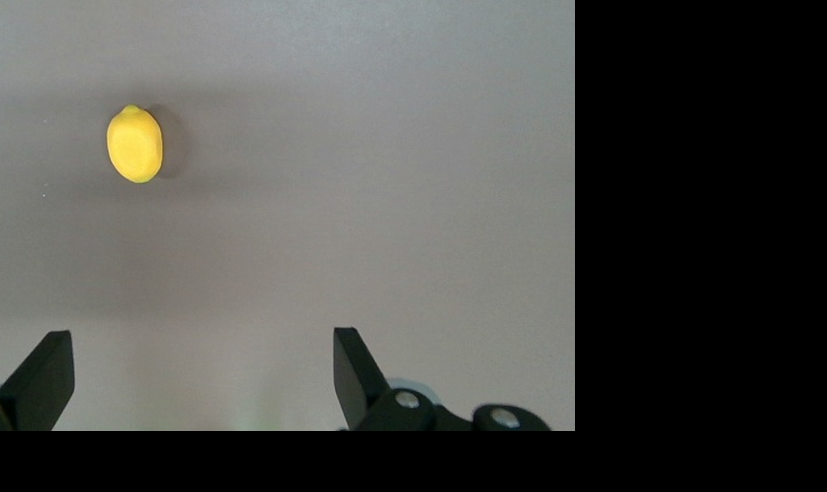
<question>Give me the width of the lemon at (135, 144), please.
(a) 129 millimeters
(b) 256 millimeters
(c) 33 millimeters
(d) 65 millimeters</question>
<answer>(d)</answer>
